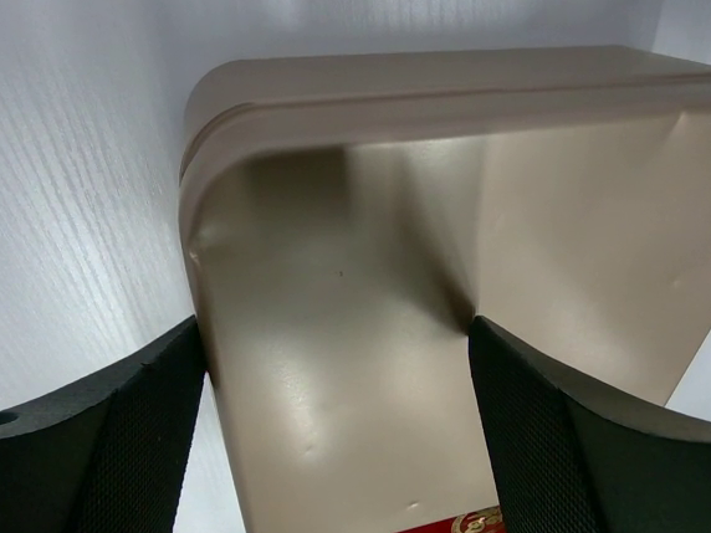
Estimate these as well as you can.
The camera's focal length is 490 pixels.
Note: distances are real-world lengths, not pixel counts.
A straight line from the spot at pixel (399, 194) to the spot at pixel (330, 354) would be 5 centimetres long.
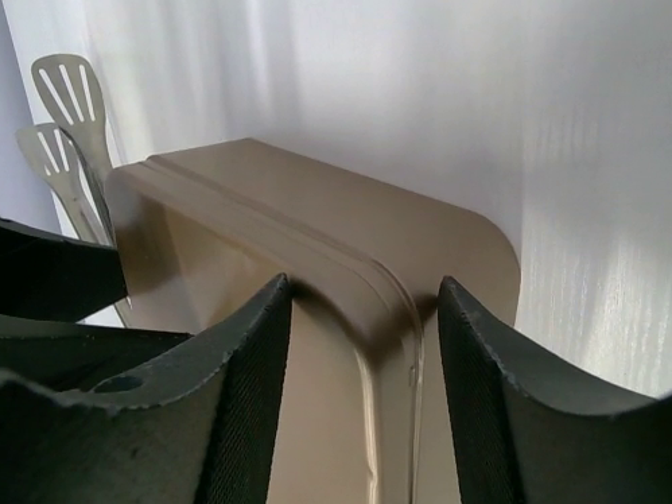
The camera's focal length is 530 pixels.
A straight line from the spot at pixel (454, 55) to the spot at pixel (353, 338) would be 10 centimetres long.
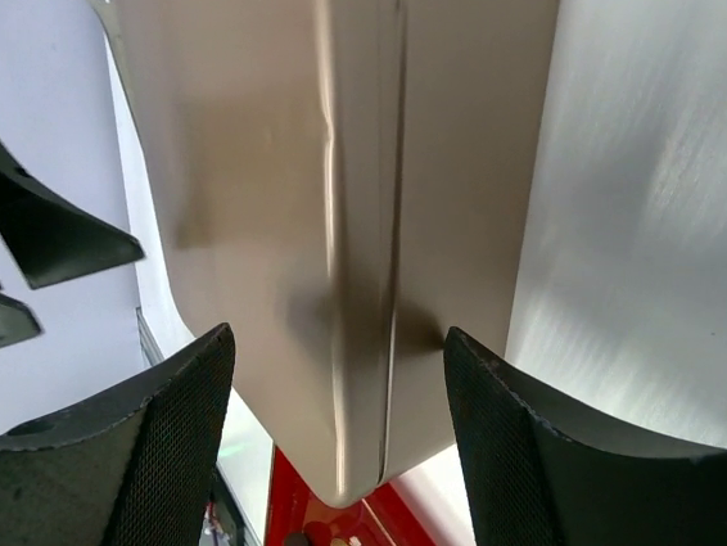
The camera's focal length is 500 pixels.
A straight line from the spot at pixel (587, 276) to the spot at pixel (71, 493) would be 13 centimetres long.
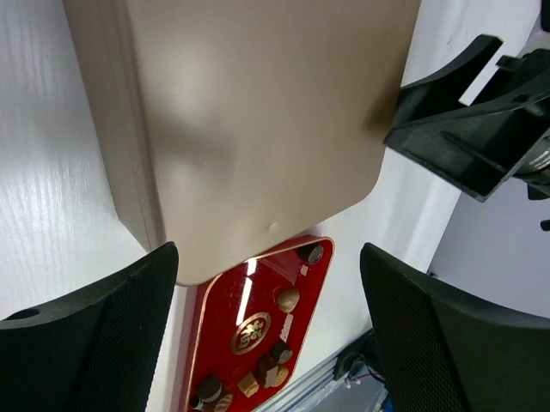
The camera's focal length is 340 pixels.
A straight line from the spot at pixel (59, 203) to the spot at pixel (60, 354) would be 14 centimetres long.
